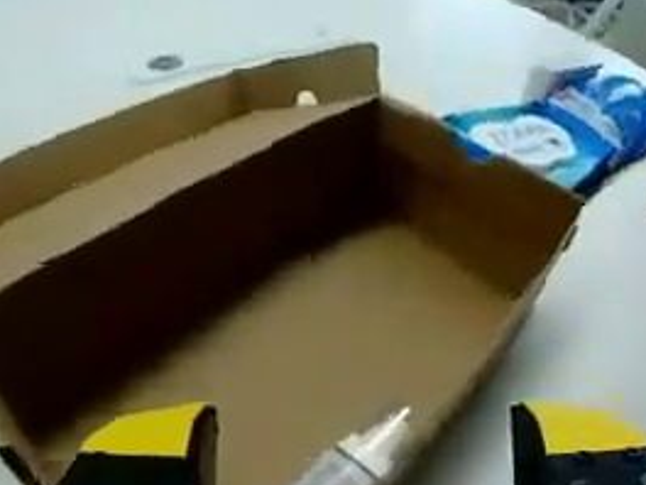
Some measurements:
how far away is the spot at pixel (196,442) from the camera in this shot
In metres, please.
The camera is 0.097 metres from the spot at pixel (196,442).
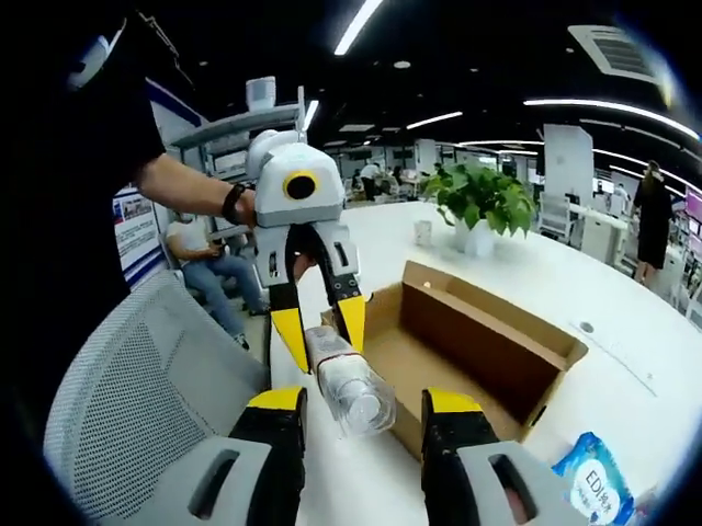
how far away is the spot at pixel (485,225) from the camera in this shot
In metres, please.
The camera is 0.635 metres from the spot at pixel (485,225).
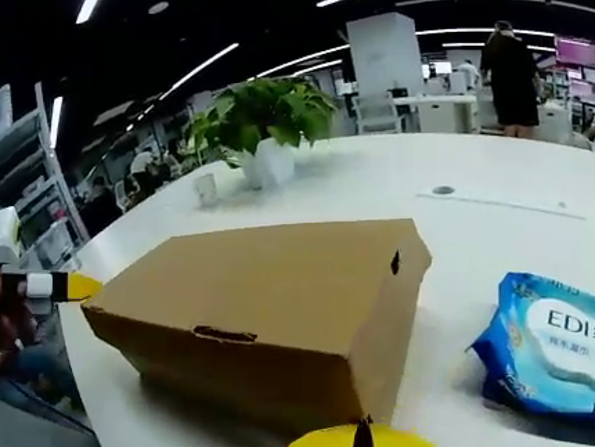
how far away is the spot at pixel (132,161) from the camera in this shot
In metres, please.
The camera is 5.416 metres from the spot at pixel (132,161).
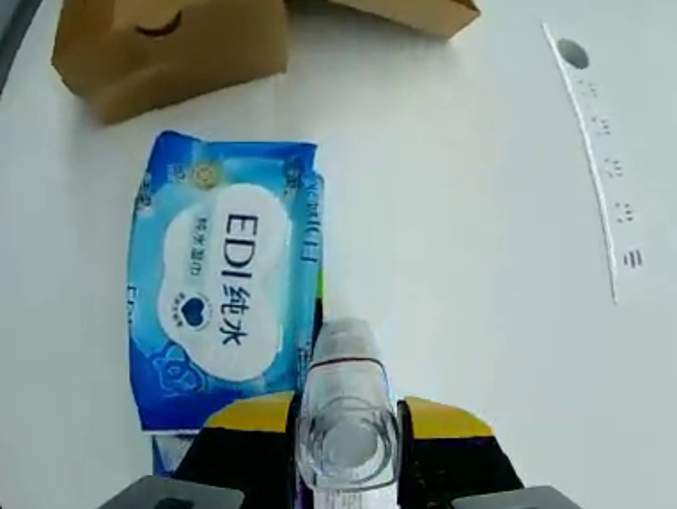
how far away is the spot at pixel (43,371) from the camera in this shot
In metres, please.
The camera is 0.211 metres from the spot at pixel (43,371).
